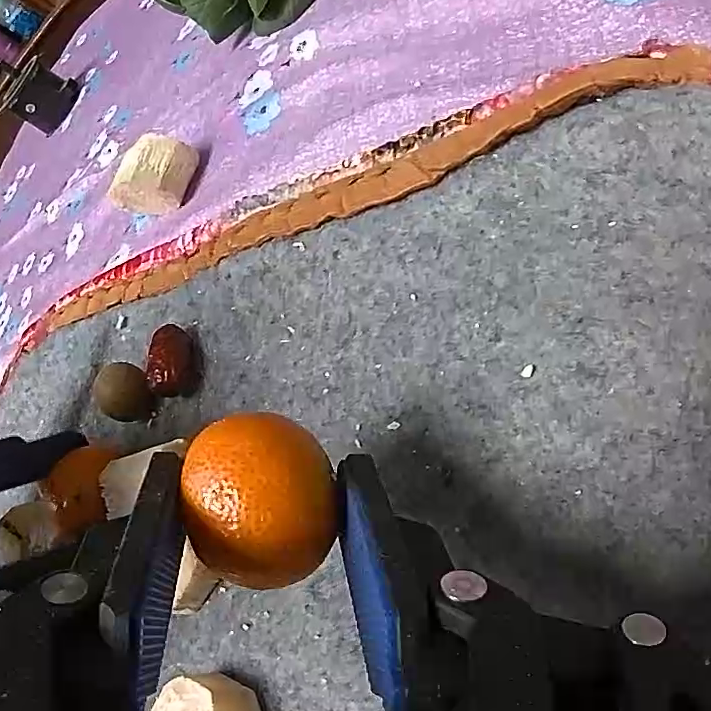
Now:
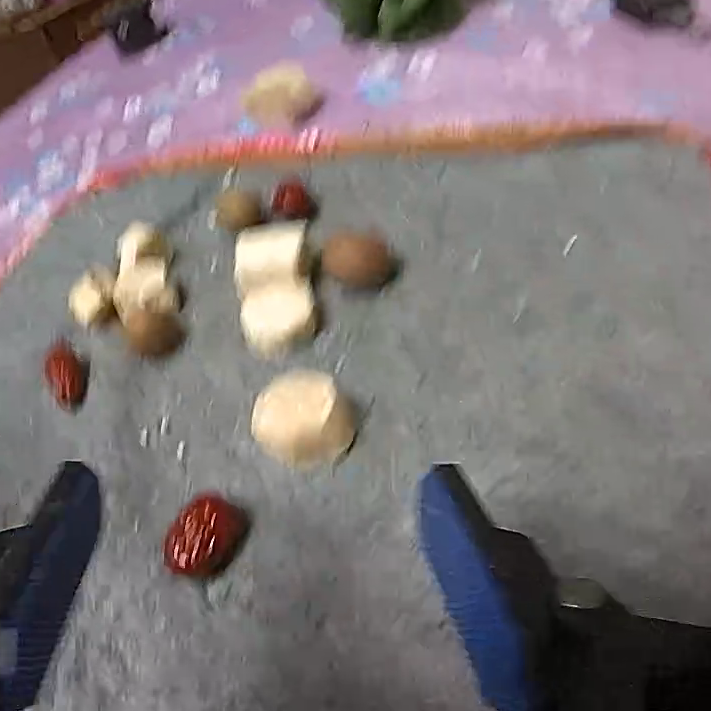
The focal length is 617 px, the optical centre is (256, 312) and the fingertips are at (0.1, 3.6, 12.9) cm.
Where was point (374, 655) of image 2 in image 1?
out of view
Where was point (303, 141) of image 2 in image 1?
[181, 242]
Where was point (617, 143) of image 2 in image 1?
[581, 115]
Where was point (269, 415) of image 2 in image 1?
out of view
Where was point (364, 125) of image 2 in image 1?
[241, 189]
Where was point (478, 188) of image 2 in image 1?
[389, 265]
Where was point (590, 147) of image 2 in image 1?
[540, 132]
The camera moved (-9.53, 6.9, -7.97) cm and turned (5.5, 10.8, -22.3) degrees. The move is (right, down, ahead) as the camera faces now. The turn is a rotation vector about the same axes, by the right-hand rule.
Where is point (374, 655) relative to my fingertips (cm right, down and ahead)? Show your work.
Match in image 1: out of view, so can't triangulate
Depth: about 14.2 cm
Right of the camera: about 3.1 cm
Down from the camera: about 9.0 cm
From the fingertips = (right, down, depth) - fingertips = (3.1, 9.0, 14.2) - (0.1, 3.6, 12.9) = (3.0, 5.4, 1.3) cm
Between the fingers? no
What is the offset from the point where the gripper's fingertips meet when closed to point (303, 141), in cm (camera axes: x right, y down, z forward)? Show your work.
Match in image 1: (181, 242)
Lens distortion: small
With the camera's turn undone = (181, 242) rotated by (-5.5, -10.8, 22.3) degrees = (85, 252)
Parallax in x = 85 - 303 = -218 px
Pixels from centre = 85 - 256 = -171 px
Depth = (focal length * move right - pixels from centre * move ahead) / parallax = (617 * (-9.53) - (-171) * (-7.97)) / (-218) = (-5880.01 - 1362.87) / (-218) = -7242.88 / (-218) = 33.2 cm
Right of the camera: about 2.6 cm
Down from the camera: about -9.5 cm
From the fingertips = (right, down, depth) - fingertips = (2.6, -9.5, 33.2) - (0.1, 3.6, 12.9) = (2.5, -13.1, 20.3) cm
Between the fingers? no
